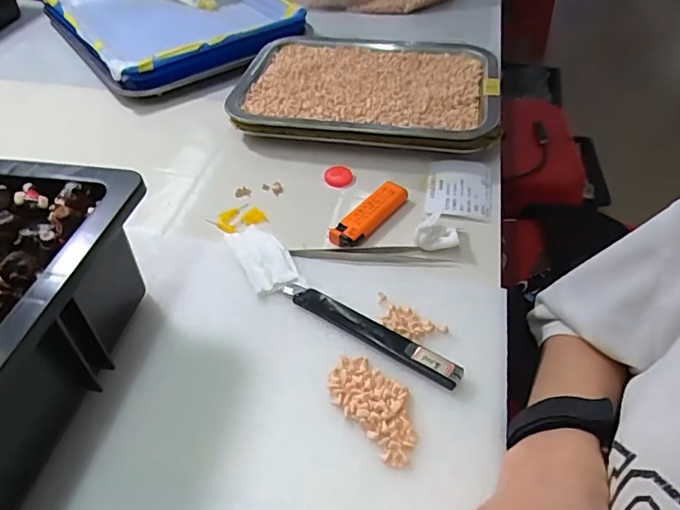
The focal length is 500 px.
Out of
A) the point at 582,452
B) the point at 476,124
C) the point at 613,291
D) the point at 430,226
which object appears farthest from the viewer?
the point at 476,124

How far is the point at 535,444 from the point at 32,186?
326mm

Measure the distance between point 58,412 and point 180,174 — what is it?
0.821 feet

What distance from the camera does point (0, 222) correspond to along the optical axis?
285mm

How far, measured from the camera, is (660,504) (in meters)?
0.207

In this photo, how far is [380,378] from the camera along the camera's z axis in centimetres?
30.9

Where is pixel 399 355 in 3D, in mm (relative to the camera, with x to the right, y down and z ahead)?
(37, 63, 316)

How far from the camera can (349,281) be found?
1.199 feet

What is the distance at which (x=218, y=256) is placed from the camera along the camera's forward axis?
38.3 cm

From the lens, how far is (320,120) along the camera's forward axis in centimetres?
47.2

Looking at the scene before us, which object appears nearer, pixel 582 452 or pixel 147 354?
pixel 582 452

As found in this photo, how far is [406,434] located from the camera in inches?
11.21

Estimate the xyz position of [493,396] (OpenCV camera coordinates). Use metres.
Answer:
(0.091, 0.084, 0.301)

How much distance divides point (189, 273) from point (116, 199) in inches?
3.45

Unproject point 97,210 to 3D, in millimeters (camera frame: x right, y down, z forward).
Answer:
(-146, -26, 298)

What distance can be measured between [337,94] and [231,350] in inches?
11.61

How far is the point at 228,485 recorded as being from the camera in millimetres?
269

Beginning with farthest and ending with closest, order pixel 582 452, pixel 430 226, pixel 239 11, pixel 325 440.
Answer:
1. pixel 239 11
2. pixel 430 226
3. pixel 325 440
4. pixel 582 452

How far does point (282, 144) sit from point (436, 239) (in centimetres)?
18.2

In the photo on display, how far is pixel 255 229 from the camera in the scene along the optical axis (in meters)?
0.406

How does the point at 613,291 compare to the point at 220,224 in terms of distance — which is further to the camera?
the point at 220,224

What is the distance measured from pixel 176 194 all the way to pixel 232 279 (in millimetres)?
129
